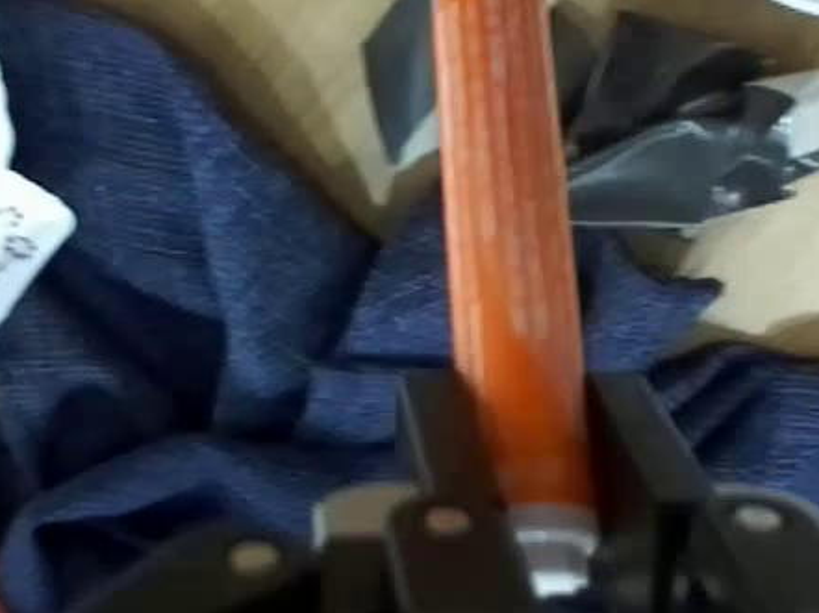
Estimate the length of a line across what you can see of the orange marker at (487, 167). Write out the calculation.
Actual span: about 1.5 cm
Edges: (442, 171), (565, 161)
Apparent span = sqrt((565 - 442)^2 + (171 - 161)^2) = 123 px
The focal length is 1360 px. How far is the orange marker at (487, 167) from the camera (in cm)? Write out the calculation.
Distance from the camera = focal length * actual span / apparent span = 1360 * 1.5 / 123 = 16.6 cm
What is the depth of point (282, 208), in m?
0.438
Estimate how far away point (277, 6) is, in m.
0.426
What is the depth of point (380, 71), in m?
0.392
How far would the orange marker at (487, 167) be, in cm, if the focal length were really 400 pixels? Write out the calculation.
Distance from the camera = focal length * actual span / apparent span = 400 * 1.5 / 123 = 4.9 cm
